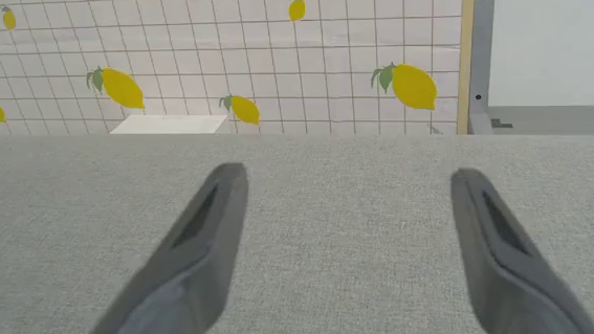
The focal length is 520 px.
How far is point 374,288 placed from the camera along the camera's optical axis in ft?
0.94

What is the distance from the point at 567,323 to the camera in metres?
0.07

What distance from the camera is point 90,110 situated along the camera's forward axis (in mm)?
1120

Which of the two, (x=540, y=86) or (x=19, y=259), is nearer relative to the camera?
(x=19, y=259)

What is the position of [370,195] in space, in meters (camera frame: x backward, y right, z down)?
(-0.367, 0.053, 0.020)

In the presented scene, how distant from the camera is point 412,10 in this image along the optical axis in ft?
2.79

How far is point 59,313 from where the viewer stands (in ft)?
0.99

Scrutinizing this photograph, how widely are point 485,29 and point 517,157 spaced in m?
0.69

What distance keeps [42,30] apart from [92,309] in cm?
90.6

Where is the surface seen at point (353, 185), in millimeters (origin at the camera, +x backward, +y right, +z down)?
(-383, 43, 14)

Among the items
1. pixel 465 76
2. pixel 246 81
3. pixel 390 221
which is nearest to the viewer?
pixel 390 221

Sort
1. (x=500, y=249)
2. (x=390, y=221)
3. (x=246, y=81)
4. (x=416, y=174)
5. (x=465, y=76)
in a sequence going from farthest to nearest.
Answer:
(x=246, y=81), (x=465, y=76), (x=416, y=174), (x=390, y=221), (x=500, y=249)

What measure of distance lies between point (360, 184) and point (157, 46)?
737 mm

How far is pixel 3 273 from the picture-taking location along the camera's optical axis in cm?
33.9

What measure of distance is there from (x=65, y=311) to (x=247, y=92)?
74.2 centimetres

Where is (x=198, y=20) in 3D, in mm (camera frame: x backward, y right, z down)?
(-953, -180, -271)

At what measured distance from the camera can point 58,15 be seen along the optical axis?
39.96 inches

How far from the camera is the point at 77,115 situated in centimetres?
113.8

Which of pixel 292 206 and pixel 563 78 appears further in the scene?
pixel 563 78

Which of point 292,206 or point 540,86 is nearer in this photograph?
point 292,206

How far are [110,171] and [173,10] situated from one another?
59.0cm

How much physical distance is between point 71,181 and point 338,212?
8.95 inches

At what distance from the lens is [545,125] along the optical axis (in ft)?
3.54
